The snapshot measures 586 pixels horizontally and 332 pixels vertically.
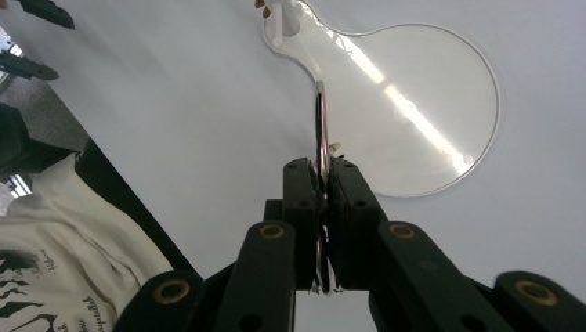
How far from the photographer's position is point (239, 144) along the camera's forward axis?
1.121 ft

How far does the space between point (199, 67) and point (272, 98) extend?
0.308 feet

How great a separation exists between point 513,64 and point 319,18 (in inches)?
7.58

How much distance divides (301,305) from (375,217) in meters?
0.305

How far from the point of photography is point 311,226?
0.081m

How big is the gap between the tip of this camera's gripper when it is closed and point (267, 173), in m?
0.229

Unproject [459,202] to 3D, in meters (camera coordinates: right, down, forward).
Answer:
(0.170, 0.038, 0.304)

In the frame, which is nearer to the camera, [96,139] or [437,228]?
[437,228]

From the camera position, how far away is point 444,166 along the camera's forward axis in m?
0.298

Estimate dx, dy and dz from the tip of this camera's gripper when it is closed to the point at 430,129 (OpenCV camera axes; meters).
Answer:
(0.129, -0.043, 0.187)

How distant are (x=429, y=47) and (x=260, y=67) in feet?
0.568

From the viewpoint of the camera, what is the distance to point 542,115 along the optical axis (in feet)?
0.929

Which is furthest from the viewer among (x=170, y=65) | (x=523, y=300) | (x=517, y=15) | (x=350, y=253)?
(x=170, y=65)

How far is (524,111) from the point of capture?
0.937 ft

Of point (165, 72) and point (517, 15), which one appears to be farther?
point (165, 72)

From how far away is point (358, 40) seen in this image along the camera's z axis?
1.003 feet

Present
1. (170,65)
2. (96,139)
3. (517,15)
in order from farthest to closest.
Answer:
1. (96,139)
2. (170,65)
3. (517,15)

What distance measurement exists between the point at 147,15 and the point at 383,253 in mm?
389

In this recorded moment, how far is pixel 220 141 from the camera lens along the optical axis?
13.60 inches

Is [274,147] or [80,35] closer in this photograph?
[274,147]

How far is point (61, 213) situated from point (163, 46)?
31.1 centimetres

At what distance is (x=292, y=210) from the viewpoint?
0.261ft

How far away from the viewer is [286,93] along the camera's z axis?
326mm

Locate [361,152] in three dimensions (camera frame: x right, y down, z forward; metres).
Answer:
(0.071, -0.013, 0.309)

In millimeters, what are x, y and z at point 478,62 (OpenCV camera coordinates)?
(180, -99, 288)

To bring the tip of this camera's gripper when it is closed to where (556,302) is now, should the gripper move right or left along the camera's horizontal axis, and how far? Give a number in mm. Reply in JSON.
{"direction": "right", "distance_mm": 37}

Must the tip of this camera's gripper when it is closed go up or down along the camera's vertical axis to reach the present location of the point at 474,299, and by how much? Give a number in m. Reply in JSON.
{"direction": "down", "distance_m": 0.016}
